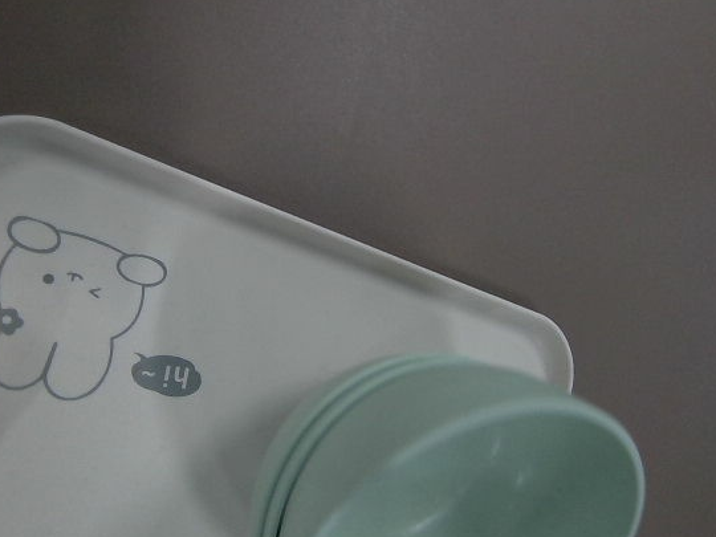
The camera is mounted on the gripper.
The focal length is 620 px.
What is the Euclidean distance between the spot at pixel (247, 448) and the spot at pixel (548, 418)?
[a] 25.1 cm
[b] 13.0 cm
b
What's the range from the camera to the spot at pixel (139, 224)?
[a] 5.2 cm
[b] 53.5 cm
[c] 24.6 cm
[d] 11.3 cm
c
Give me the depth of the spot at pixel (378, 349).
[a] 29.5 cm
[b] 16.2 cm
a
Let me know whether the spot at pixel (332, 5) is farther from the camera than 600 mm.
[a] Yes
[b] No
b
